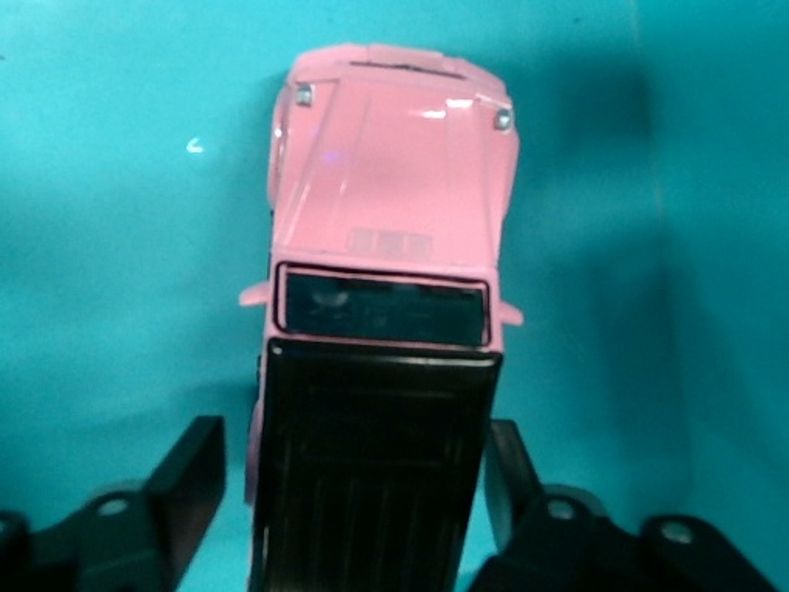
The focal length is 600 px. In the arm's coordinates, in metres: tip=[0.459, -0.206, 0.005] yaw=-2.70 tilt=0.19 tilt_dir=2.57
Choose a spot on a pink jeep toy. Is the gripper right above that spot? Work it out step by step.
Pink jeep toy: pixel (396, 142)
Going straight down, the gripper lands at: (358, 445)
Offset right in the image ≈ 0.009 m
Offset up in the image ≈ 0.085 m
Image right, in the arm's axes = (cos(yaw), sin(yaw)) = (cos(-2.70), sin(-2.70)) = (-0.904, -0.427)
Image up, in the arm's axes = (-sin(yaw), cos(yaw)) = (0.427, -0.904)
Move = offset right × image right + offset up × image up = 0.009 × (-0.904, -0.427) + 0.085 × (0.427, -0.904) = (0.028, -0.081) m
Goal = tip + move = (0.459, -0.206) + (0.028, -0.081) = (0.487, -0.287) m
Distance to move = √(0.028² + (-0.081)²) = 0.086 m
Lined up (within 0.02 m)? 0.086 ≥ 0.02, so no
